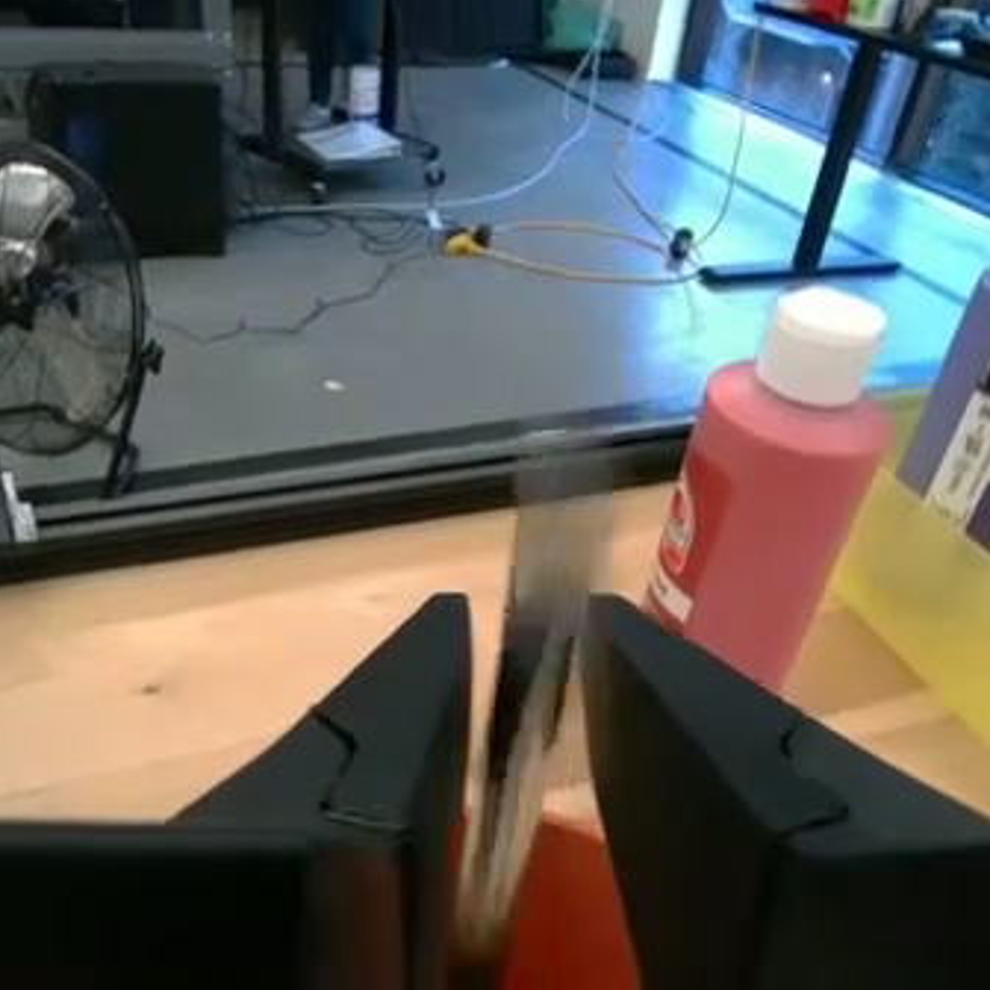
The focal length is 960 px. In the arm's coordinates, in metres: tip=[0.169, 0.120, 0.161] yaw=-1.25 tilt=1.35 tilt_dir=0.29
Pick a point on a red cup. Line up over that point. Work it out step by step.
Red cup: at (570, 903)
Going straight down, the gripper lands: below the picture
Offset right in the picture ≈ 0.027 m
Offset up in the picture ≈ 0.021 m
Picture right, in the arm's axes = (cos(yaw), sin(yaw)) = (cos(-1.25), sin(-1.25)) = (0.315, -0.949)
Picture up, in the arm's axes = (-sin(yaw), cos(yaw)) = (0.949, 0.315)
Move = offset right * picture right + offset up * picture up = 0.027 * (0.315, -0.949) + 0.021 * (0.949, 0.315) = (0.028, -0.019) m
Target = tip + move = (0.169, 0.120) + (0.028, -0.019) = (0.197, 0.101) m
Length of the move = sqrt(0.028^2 + (-0.019)^2) = 0.034 m
Lined up before the move (within 0.02 m)? 0.034 >= 0.02, so no
